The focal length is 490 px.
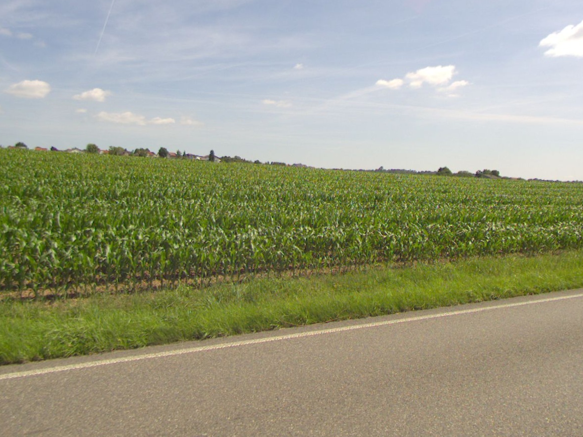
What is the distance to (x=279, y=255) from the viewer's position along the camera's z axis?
10248 millimetres

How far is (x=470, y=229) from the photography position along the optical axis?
15.2 meters

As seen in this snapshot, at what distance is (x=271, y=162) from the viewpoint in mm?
48019

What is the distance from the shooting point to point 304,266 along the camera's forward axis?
11.2 meters

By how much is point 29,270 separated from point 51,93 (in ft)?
2.61

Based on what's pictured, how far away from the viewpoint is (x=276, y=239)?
36.2 feet

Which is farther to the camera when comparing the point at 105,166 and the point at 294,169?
the point at 294,169

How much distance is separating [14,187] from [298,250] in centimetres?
929

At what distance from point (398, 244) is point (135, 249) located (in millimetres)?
10622

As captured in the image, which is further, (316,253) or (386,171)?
(386,171)

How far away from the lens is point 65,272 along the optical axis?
2.25 m

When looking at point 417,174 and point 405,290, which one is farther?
point 417,174

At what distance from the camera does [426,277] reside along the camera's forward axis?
10.5 m

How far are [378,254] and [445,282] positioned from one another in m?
4.64

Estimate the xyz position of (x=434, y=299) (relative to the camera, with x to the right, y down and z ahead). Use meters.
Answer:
(2.26, 1.24, 7.94)

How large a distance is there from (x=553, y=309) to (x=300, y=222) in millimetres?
6907

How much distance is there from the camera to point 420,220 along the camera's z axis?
16.3 m

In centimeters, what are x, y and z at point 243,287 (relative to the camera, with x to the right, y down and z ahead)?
(-86, 116, 862)

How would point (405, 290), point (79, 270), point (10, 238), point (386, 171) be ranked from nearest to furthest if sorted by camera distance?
point (10, 238) → point (79, 270) → point (405, 290) → point (386, 171)

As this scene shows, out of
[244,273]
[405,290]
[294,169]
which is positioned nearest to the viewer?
[405,290]

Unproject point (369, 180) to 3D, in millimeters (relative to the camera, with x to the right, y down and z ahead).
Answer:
(5822, -2795, 37290)

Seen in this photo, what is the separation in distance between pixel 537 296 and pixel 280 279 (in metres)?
4.49

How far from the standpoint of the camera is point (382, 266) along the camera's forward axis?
11304 mm
